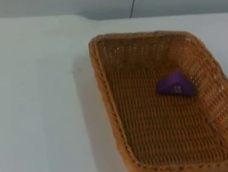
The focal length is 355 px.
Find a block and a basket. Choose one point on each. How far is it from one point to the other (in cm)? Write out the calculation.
Block: pixel (174, 84), depth: about 58.8 cm
Basket: pixel (109, 98), depth: about 51.8 cm
Difference across the image: about 11.8 cm
Depth difference = 58.8 - 51.8 = 7.0 cm
Distance = sqrt(difference across the image^2 + depth difference^2) = sqrt(11.8^2 + 7.0^2) = 13.7 cm
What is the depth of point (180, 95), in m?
0.60
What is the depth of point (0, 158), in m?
0.51
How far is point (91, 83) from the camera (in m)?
0.64
